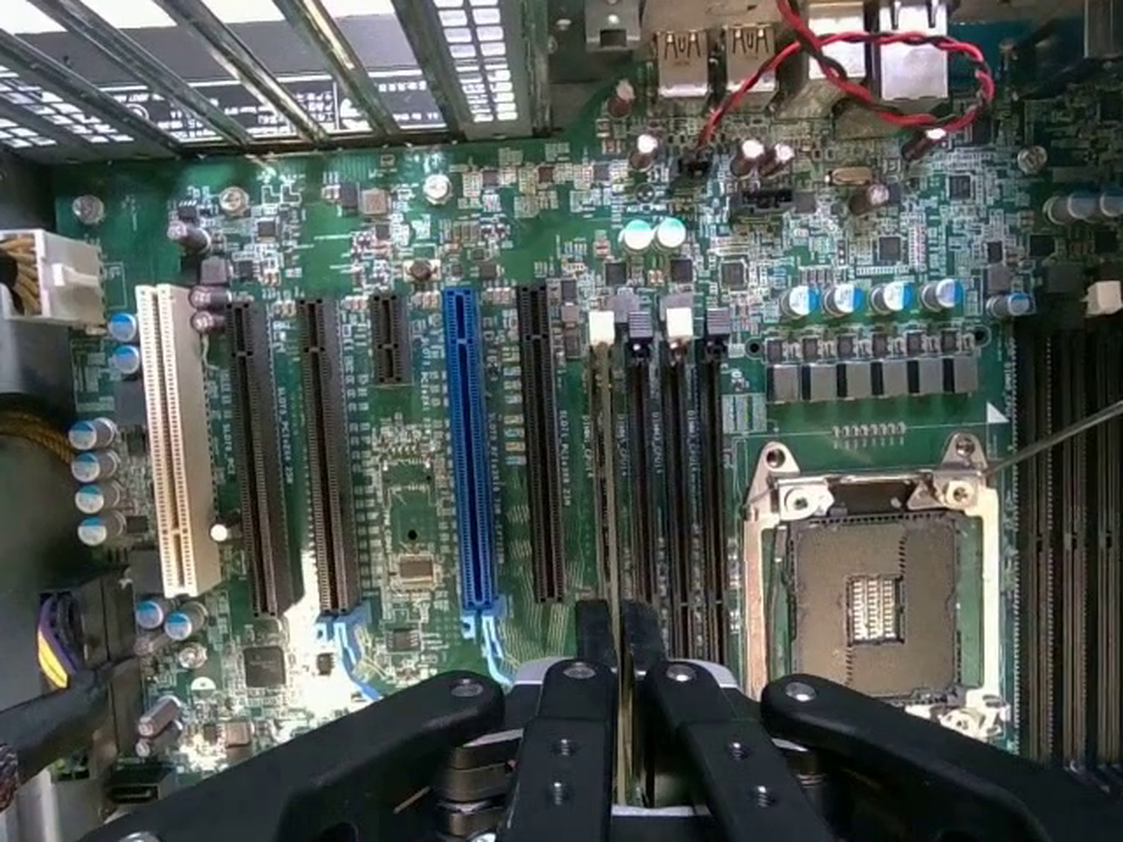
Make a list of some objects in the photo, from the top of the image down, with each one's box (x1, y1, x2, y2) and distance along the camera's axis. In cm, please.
cylindrical capacitor: [848, 182, 890, 216], 18.9 cm
cylindrical capacitor: [654, 218, 686, 253], 19.1 cm
cylindrical capacitor: [619, 219, 654, 254], 19.2 cm
cylindrical capacitor: [167, 219, 211, 253], 19.1 cm
cylindrical capacitor: [919, 279, 962, 312], 19.3 cm
cylindrical capacitor: [870, 281, 912, 316], 19.3 cm
white expansion slot: [135, 284, 221, 596], 18.7 cm
cylindrical capacitor: [779, 284, 816, 319], 19.4 cm
black expansion slot: [516, 286, 565, 602], 19.7 cm
blue expansion slot: [442, 288, 497, 612], 19.5 cm
cylindrical capacitor: [986, 291, 1034, 319], 19.3 cm
black expansion slot: [297, 298, 361, 614], 19.7 cm
black expansion slot: [226, 302, 295, 616], 19.4 cm
cylindrical capacitor: [107, 312, 139, 342], 19.3 cm
cylindrical capacitor: [68, 417, 118, 451], 19.4 cm
cylindrical capacitor: [70, 451, 121, 482], 19.4 cm
cylindrical capacitor: [135, 596, 174, 632], 19.8 cm
cylindrical capacitor: [165, 602, 207, 640], 19.9 cm
cylindrical capacitor: [137, 695, 182, 739], 20.4 cm
cylindrical capacitor: [135, 721, 182, 760], 19.7 cm

